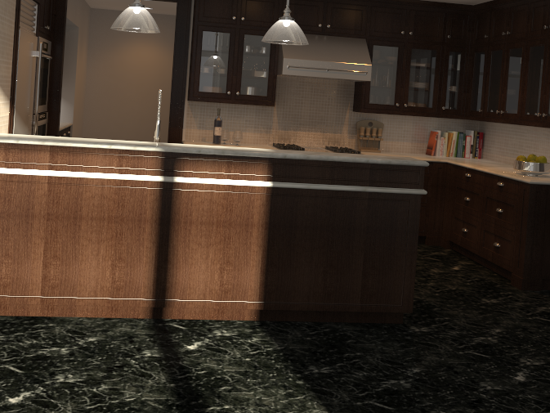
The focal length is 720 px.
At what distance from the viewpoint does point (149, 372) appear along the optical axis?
3.81 m

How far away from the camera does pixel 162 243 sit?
4.52 metres

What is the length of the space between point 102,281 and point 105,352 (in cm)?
58

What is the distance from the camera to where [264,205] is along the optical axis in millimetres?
4593

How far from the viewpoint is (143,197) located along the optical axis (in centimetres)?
446

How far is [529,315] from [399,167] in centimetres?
161

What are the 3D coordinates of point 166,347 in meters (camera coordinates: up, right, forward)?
(-0.78, -0.61, 4.19)

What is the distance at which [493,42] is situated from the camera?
7.28m

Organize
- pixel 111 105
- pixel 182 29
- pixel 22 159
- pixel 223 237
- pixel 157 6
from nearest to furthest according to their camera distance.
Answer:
pixel 22 159
pixel 223 237
pixel 182 29
pixel 157 6
pixel 111 105

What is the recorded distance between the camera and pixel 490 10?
289 inches

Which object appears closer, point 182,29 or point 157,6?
point 182,29

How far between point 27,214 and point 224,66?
3.49 metres

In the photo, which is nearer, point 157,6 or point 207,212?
point 207,212

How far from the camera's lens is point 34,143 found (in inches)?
168

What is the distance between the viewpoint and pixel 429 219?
25.2 feet

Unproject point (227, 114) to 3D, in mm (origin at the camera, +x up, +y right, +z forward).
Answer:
(997, -513, 7743)

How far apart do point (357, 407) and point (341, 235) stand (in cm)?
136

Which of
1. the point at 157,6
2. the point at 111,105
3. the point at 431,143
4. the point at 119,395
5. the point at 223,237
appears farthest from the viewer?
the point at 111,105

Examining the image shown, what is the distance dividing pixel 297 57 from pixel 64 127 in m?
3.15

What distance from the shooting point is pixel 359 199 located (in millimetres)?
4692

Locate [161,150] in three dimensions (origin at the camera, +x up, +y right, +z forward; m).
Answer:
(0.34, -0.70, 4.40)

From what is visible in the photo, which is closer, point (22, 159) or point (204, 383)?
point (204, 383)

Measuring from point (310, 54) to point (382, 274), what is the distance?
10.4ft
